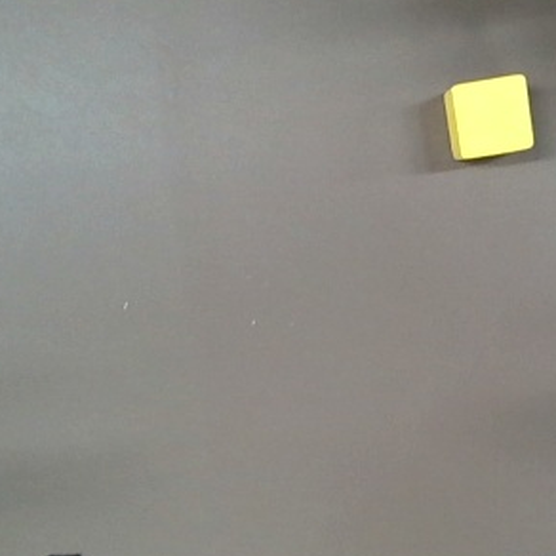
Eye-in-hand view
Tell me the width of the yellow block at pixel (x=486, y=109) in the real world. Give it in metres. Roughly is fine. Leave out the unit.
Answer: 0.05
